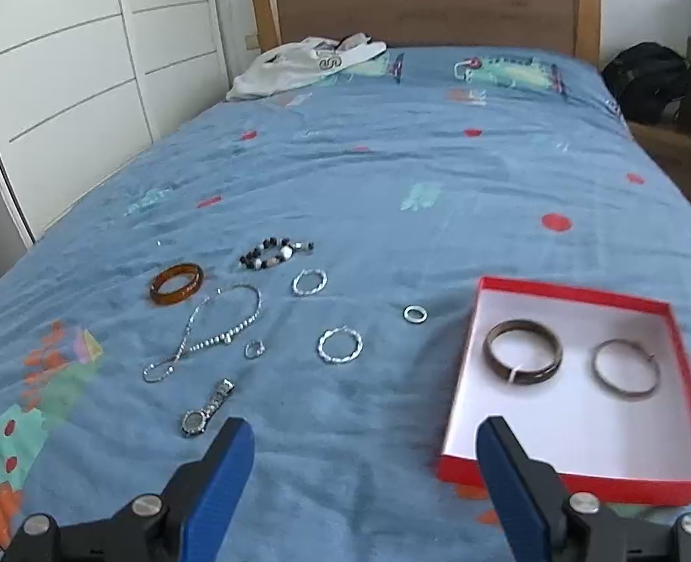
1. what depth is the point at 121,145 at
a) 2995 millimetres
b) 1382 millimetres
b
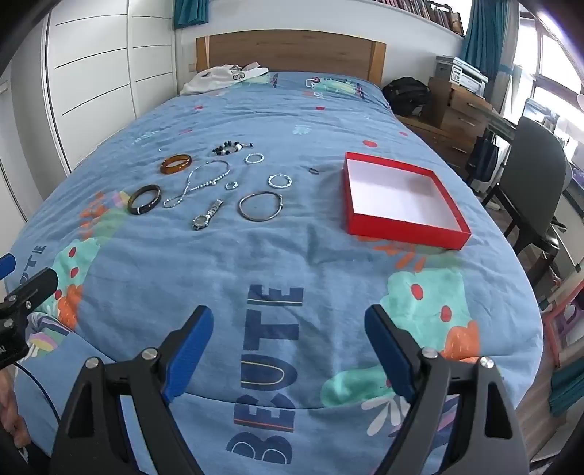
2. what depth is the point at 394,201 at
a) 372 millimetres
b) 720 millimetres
a
